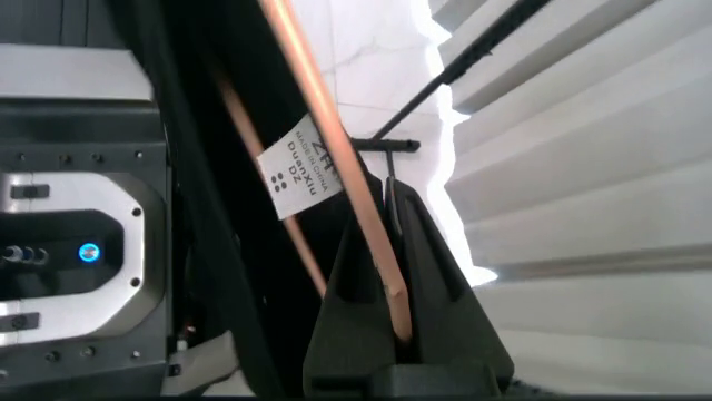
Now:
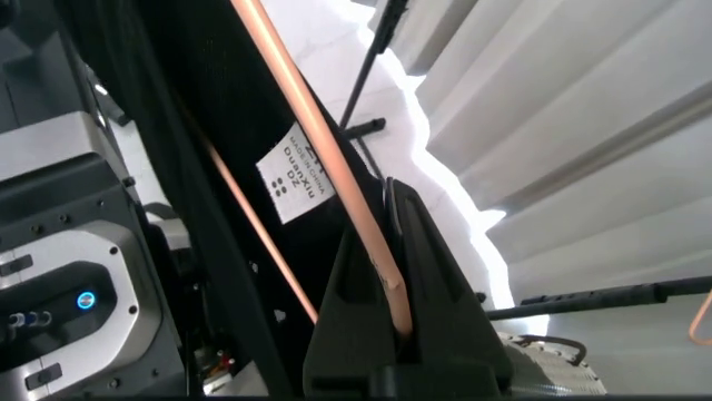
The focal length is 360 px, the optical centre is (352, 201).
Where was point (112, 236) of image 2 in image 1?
[140, 197]
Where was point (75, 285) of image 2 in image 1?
[83, 233]
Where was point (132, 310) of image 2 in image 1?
[135, 282]
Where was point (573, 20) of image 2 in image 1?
[641, 129]
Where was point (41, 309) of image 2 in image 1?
[38, 245]
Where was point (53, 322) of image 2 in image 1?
[48, 264]
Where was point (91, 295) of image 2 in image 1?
[96, 249]
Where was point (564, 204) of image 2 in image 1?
[559, 293]
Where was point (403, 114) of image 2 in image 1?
[435, 144]
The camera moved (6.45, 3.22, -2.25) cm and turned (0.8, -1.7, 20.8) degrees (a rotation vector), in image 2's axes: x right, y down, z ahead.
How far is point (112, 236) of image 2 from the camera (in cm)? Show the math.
In image 1: (140, 197)
Lens distortion: small
Corrected for the turn = (140, 197) rotated by (-0.8, 1.7, -20.8) degrees = (167, 274)
Shift in x = 167 - 112 = 55 px
Pixels from centre = 167 - 352 = -185 px
Depth = (focal length × move right - pixels from centre × move ahead) / shift = (360 × 6.45 - (-185) × (-2.25)) / 55 = (2322 - 416.25) / 55 = 1905.75 / 55 = 34.6 cm
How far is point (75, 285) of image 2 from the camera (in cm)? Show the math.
In image 1: (83, 233)
Lens distortion: small
Corrected for the turn = (83, 233) rotated by (-0.8, 1.7, -20.8) degrees = (127, 327)
Shift in x = 127 - 75 = 52 px
Pixels from centre = 127 - 352 = -225 px
Depth = (focal length × move right - pixels from centre × move ahead) / shift = (360 × 6.45 - (-225) × (-2.25)) / 52 = (2322 - 506.25) / 52 = 1815.75 / 52 = 34.9 cm
